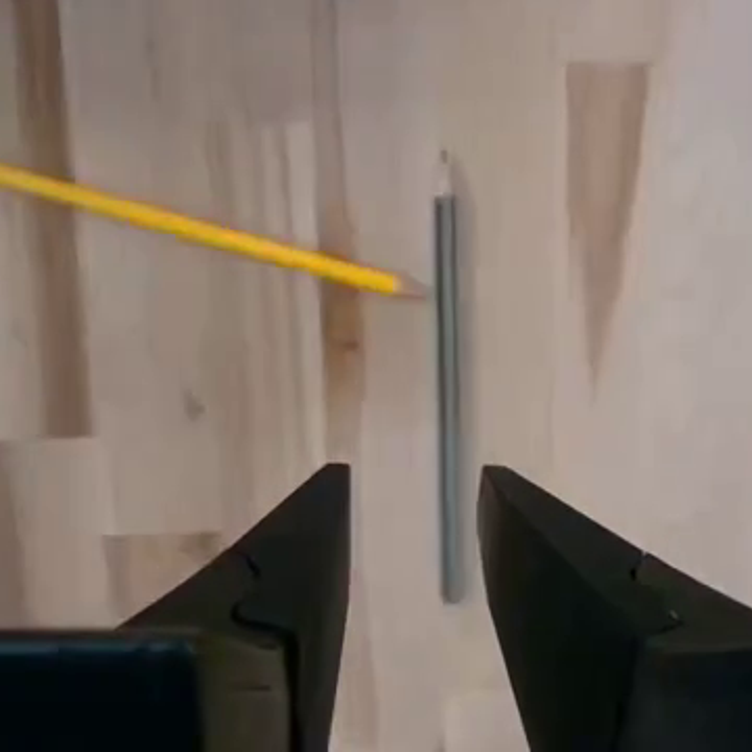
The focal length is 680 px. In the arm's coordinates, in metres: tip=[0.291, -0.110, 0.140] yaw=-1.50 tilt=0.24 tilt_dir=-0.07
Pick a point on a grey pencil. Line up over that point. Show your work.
Grey pencil: at (445, 377)
Spot straight below the gripper: (377, 386)
Offset right in the picture ≈ 0.027 m
Offset up in the picture ≈ 0.003 m
Picture right, in the arm's axes = (cos(yaw), sin(yaw)) = (cos(-1.50), sin(-1.50)) = (0.071, -0.997)
Picture up, in the arm's axes = (-sin(yaw), cos(yaw)) = (0.997, 0.071)
Move = offset right × picture right + offset up × picture up = 0.027 × (0.071, -0.997) + 0.003 × (0.997, 0.071) = (0.005, -0.027) m
Target = tip + move = (0.291, -0.110) + (0.005, -0.027) = (0.296, -0.137) m
Length of the move = √(0.005² + (-0.027)²) = 0.027 m
Lined up to begin with (within 0.02 m)? 0.027 ≥ 0.02, so no
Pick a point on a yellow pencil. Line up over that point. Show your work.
Yellow pencil: at (193, 226)
Spot straight below the gripper: (377, 386)
Offset right in the picture ≈ -0.068 m
Offset up in the picture ≈ 0.061 m
Picture right, in the arm's axes = (cos(yaw), sin(yaw)) = (cos(-1.50), sin(-1.50)) = (0.071, -0.997)
Picture up, in the arm's axes = (-sin(yaw), cos(yaw)) = (0.997, 0.071)
Move = offset right × picture right + offset up × picture up = -0.068 × (0.071, -0.997) + 0.061 × (0.997, 0.071) = (0.056, 0.072) m
Target = tip + move = (0.291, -0.110) + (0.056, 0.072) = (0.347, -0.038) m
Length of the move = √(0.056² + 0.072²) = 0.091 m
Lined up to begin with (within 0.02 m)? 0.091 ≥ 0.02, so no
